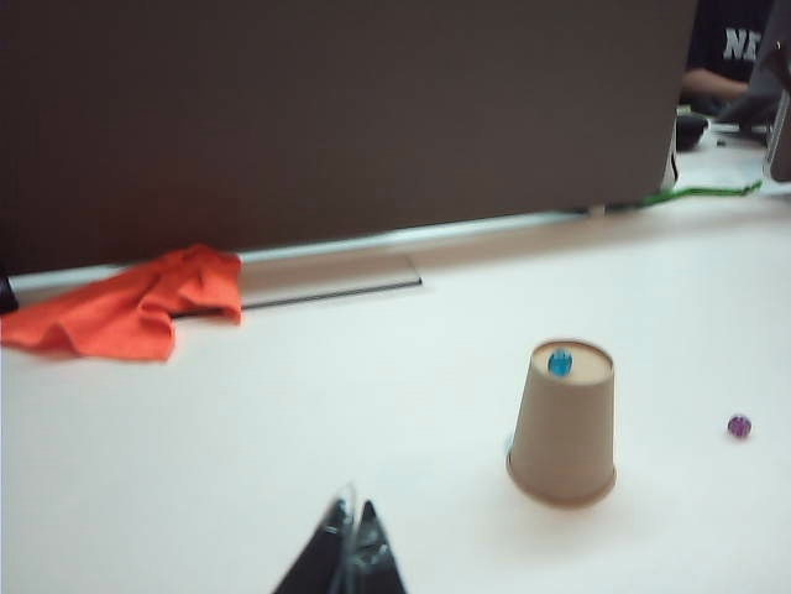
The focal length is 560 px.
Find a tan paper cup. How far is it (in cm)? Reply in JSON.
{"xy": [562, 425], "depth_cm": 35.6}
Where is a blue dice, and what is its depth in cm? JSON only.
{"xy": [560, 364], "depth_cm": 36.1}
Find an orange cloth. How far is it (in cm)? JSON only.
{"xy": [130, 303], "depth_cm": 62.2}
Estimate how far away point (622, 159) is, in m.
0.810
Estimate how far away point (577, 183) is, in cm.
81.0
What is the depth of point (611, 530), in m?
0.363
